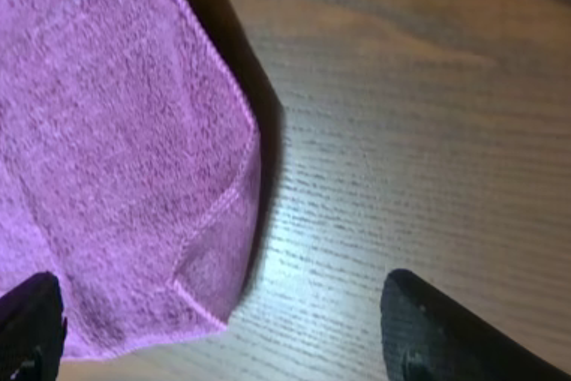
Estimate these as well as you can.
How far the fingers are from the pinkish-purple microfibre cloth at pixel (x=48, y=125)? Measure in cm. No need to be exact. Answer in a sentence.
That's about 17 cm.
